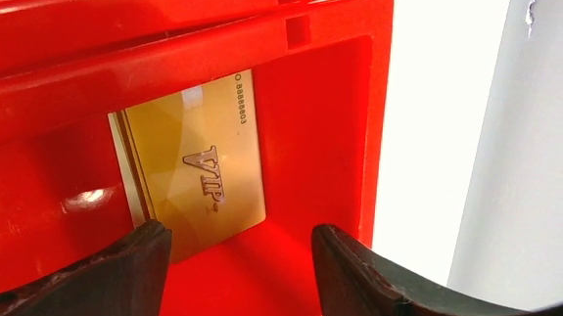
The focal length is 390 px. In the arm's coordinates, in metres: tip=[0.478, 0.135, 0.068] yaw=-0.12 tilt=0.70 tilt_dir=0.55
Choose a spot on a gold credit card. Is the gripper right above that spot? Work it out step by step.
Gold credit card: at (187, 143)
Where the gripper would land: (203, 194)
Offset right in the picture ≈ -0.006 m
Offset up in the picture ≈ 0.026 m
Picture right, in the arm's axes = (cos(yaw), sin(yaw)) = (cos(-0.12), sin(-0.12)) = (0.993, -0.120)
Picture up, in the arm's axes = (-sin(yaw), cos(yaw)) = (0.120, 0.993)
Move = offset right * picture right + offset up * picture up = -0.006 * (0.993, -0.120) + 0.026 * (0.120, 0.993) = (-0.003, 0.027) m
Goal = tip + move = (0.478, 0.135) + (-0.003, 0.027) = (0.475, 0.162) m
Length of the move = sqrt((-0.003)^2 + 0.027^2) = 0.027 m
Lined up (within 0.02 m)? 0.027 >= 0.02, so no
